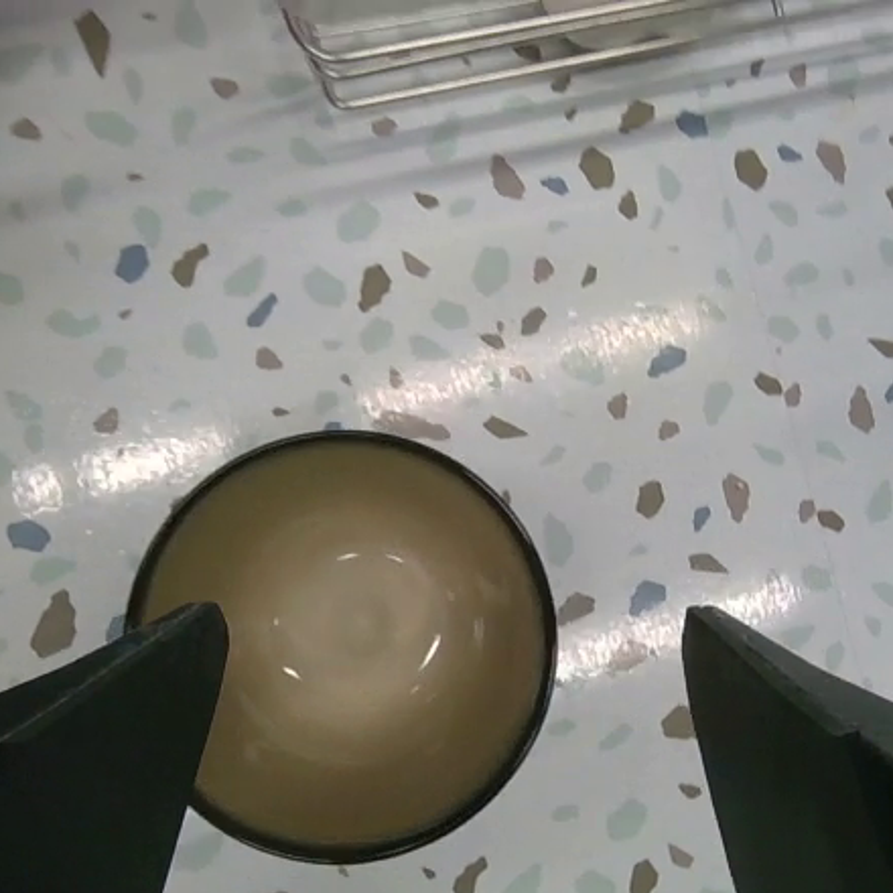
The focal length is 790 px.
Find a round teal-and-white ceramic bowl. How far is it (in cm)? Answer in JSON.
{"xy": [344, 646], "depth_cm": 27.9}
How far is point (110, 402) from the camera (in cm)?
31.0
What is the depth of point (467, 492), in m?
0.234
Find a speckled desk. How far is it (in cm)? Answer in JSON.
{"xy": [810, 305], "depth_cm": 35.5}
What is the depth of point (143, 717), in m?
0.112
